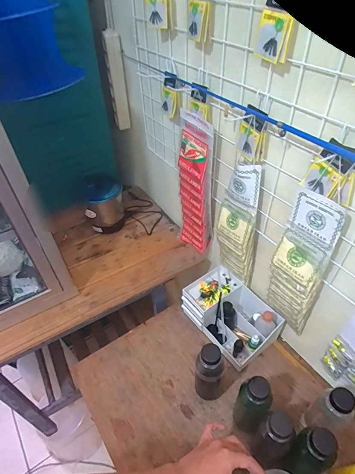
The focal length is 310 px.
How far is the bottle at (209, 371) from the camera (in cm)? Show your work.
Opposite edges: (211, 342), (208, 400)
True size ≈ 12.7 cm
Apparent size = √((211 - 208)² + (400 - 342)²) = 58 px
Distance from the camera = focal length × true size / apparent size = 310 × 12.7 / 58 = 67.9 cm
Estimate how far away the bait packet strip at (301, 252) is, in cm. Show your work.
Opposite edges: (324, 196), (282, 316)
True size ≈ 25.4 cm
Apparent size = √((324 - 282)² + (316 - 196)²) = 127 px
Distance from the camera = focal length × true size / apparent size = 310 × 25.4 / 127 = 62.0 cm
